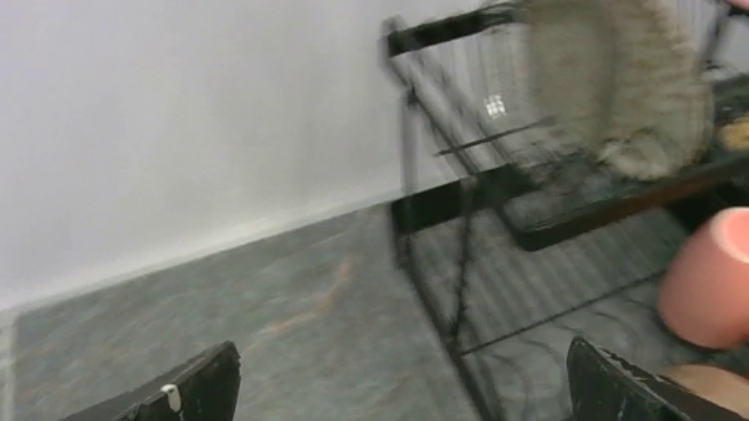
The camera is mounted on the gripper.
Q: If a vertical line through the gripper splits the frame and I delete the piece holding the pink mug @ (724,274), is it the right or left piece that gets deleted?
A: right
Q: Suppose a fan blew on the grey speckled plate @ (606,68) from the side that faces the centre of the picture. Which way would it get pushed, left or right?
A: right
